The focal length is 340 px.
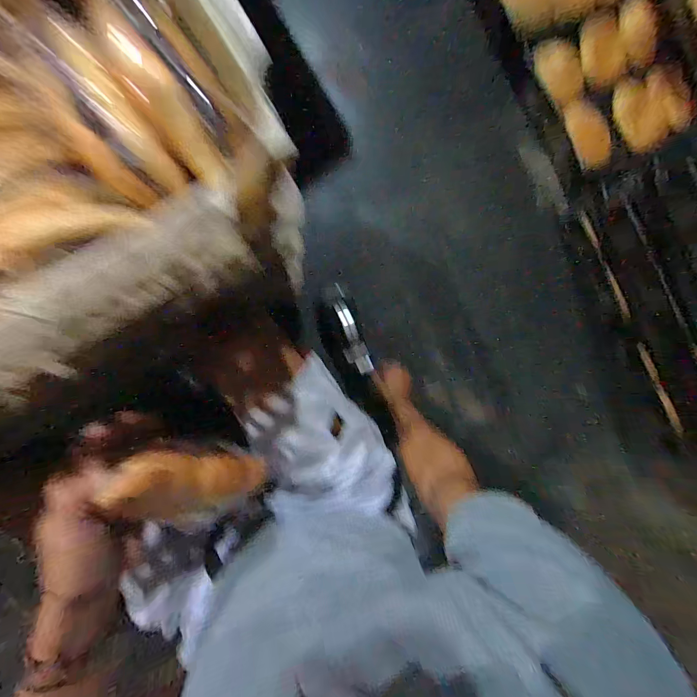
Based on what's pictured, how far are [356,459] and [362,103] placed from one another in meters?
0.608

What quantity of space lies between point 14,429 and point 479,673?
1.187 feet

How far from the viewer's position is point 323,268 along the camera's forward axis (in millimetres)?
718

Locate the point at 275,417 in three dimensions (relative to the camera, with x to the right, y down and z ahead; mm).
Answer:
(-84, 78, 396)

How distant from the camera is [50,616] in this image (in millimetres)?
243

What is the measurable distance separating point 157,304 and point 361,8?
2.154ft

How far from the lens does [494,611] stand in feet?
0.749

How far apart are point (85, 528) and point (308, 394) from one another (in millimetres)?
226

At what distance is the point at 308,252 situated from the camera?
70.9cm

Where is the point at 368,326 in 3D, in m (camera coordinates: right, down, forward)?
(0.043, -0.048, 0.724)

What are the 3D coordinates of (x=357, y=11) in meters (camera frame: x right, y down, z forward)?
(0.016, -0.592, 0.569)

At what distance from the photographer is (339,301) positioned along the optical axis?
0.734 m

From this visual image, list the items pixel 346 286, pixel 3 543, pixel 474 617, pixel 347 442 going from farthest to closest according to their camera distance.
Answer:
pixel 346 286 → pixel 347 442 → pixel 3 543 → pixel 474 617

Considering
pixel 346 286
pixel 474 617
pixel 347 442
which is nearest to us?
pixel 474 617

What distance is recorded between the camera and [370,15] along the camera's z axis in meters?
0.561

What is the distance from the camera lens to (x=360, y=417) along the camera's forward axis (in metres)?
0.492

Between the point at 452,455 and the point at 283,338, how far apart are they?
29.3cm

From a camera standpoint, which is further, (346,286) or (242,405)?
(346,286)

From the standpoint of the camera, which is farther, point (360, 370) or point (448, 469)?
point (360, 370)

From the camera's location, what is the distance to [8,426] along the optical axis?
26.6 centimetres

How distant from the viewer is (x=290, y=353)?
1.319 ft

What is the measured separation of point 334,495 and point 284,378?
0.566 ft
